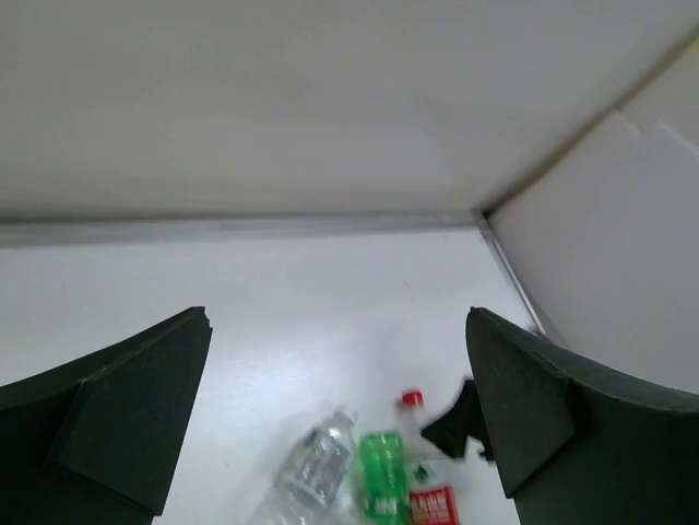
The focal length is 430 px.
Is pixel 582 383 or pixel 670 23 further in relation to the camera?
pixel 670 23

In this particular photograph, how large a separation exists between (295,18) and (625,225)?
0.706 m

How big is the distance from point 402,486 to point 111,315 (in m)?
0.444

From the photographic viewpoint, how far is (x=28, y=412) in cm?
6.8

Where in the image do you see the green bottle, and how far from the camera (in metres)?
[382,487], 0.548 metres

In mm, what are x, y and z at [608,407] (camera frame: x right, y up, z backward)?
(40, -22, -66)

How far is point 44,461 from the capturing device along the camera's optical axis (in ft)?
0.233

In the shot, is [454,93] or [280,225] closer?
[454,93]

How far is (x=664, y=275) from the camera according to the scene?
756 millimetres

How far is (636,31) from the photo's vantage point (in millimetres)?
649

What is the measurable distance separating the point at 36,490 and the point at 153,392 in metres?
0.039

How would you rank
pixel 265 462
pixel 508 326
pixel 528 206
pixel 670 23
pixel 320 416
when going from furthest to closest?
pixel 528 206 → pixel 670 23 → pixel 320 416 → pixel 265 462 → pixel 508 326

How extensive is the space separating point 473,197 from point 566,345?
14.89 inches

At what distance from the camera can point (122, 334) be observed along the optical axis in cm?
55.3

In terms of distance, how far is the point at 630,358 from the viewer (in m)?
0.811

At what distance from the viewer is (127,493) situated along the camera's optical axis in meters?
0.096

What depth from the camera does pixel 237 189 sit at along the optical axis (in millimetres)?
678

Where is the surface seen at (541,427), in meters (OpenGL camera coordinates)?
(0.040, -0.034, -0.090)
